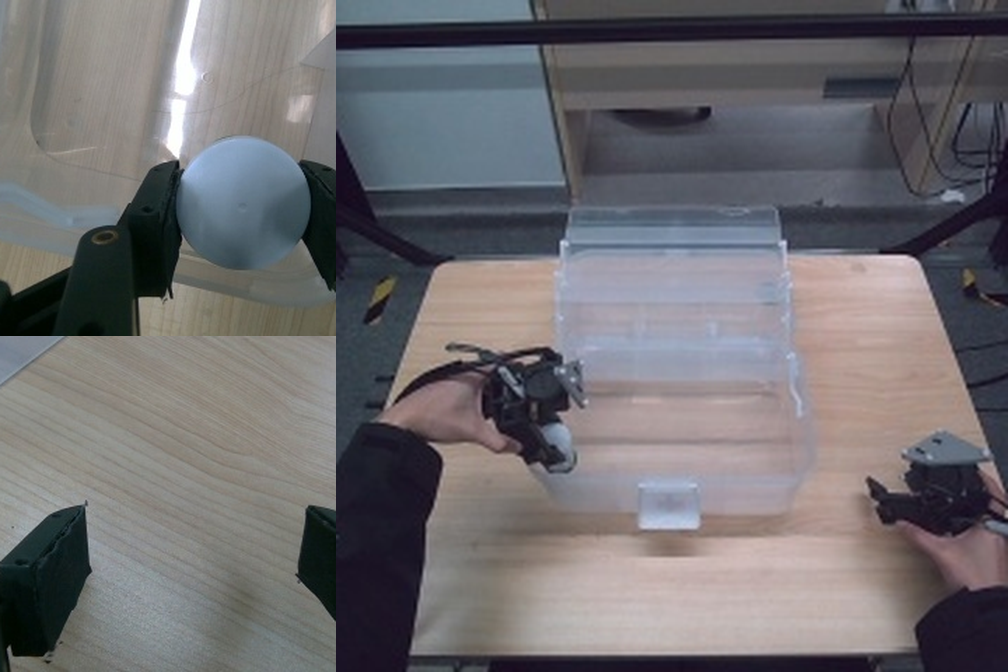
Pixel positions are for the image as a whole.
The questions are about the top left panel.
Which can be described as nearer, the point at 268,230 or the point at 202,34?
the point at 268,230

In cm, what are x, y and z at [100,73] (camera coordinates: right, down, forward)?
(-4.1, -5.8, 19.5)

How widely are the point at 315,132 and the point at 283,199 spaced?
0.377 ft

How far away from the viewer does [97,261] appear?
2.47 inches

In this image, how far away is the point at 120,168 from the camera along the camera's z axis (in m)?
0.200

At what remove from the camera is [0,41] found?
204mm

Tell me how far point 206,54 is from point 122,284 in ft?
0.517

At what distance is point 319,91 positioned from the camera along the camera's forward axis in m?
0.172

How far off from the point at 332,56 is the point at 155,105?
0.110 m

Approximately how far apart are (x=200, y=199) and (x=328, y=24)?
150mm

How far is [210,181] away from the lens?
8.5 cm

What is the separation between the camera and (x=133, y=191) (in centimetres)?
20.0

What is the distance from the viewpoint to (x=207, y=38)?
180 mm

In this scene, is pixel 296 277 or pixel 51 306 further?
pixel 296 277

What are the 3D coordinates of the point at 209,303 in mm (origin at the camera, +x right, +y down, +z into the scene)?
(28, 90, 200)

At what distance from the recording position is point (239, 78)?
17.9cm

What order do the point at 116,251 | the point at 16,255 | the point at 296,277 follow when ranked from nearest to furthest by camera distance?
the point at 116,251 → the point at 296,277 → the point at 16,255

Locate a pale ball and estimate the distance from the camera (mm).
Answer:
[244, 203], 83 mm
